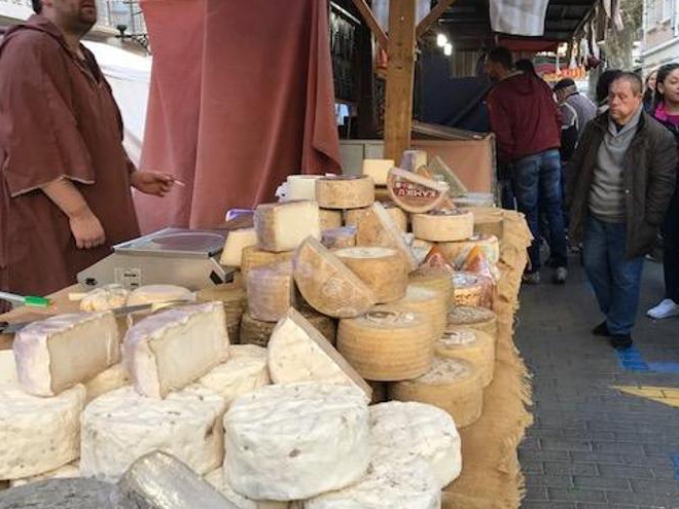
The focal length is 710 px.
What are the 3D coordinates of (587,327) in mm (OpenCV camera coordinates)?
(1937, 570, 5418)

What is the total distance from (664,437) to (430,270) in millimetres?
2352

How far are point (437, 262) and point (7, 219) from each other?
1.63 meters

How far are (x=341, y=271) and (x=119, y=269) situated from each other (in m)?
0.93

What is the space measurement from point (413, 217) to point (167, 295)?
99cm

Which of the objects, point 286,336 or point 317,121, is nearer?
point 286,336

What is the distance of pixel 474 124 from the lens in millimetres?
7775

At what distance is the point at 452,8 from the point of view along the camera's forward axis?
8051mm

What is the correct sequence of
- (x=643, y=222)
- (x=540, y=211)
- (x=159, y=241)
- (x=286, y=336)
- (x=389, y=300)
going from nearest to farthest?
1. (x=286, y=336)
2. (x=389, y=300)
3. (x=159, y=241)
4. (x=643, y=222)
5. (x=540, y=211)

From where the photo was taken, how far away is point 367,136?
6.03 meters

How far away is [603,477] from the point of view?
10.6 feet

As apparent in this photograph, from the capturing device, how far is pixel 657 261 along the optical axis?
7482 mm

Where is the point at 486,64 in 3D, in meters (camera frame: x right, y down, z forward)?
(1.47, -1.91, 7.03)

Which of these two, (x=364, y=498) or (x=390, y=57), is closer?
(x=364, y=498)

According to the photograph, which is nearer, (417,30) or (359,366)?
(359,366)

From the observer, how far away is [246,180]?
4.04 meters

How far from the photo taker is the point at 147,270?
2.13 meters

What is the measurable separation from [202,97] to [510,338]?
8.34ft

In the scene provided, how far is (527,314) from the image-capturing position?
19.2ft

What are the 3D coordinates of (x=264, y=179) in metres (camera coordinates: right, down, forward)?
(-0.41, -0.41, 3.95)

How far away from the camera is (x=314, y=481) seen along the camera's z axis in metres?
1.05

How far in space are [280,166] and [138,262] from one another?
1.91 m

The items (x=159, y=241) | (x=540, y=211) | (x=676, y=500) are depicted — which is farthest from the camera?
(x=540, y=211)
